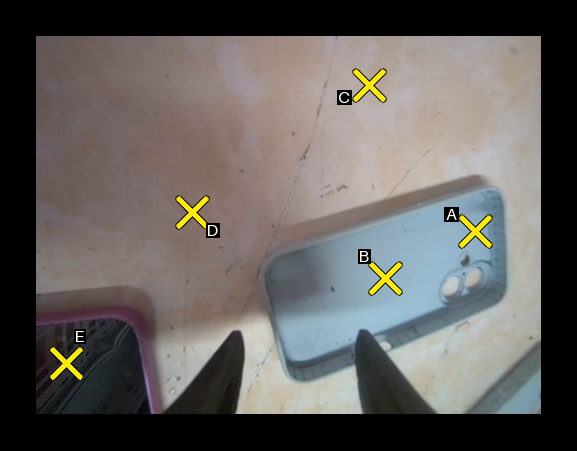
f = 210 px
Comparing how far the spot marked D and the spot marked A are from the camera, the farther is the spot marked A.
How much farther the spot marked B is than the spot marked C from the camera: 2.1 cm.
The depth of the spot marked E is 9.5 cm.
